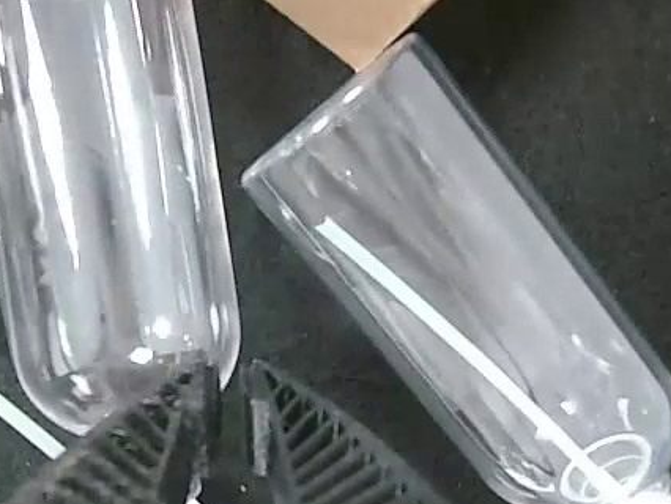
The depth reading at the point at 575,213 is 17 centimetres.
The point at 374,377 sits 16 centimetres from the camera.
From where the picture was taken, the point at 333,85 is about 16 centimetres away.
